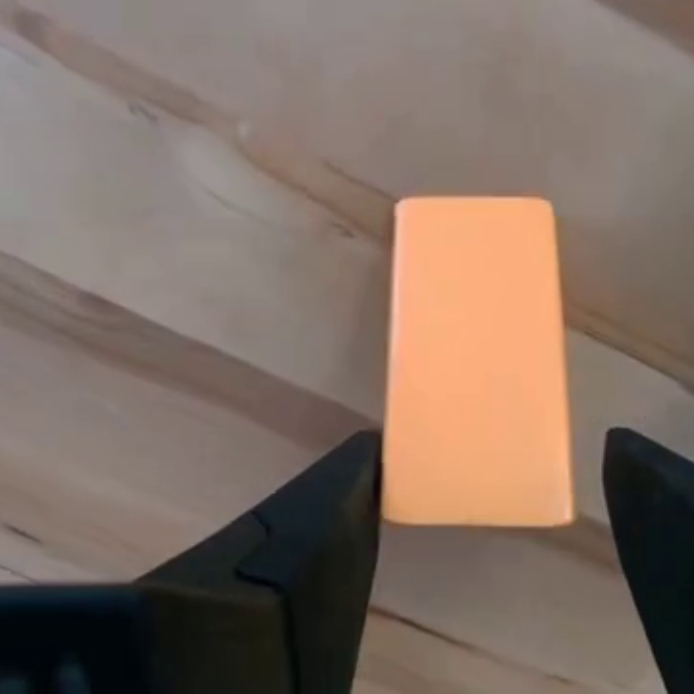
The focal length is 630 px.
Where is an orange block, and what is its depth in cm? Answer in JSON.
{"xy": [475, 430], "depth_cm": 9.2}
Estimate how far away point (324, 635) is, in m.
0.071
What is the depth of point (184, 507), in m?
0.149
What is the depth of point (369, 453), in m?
0.095
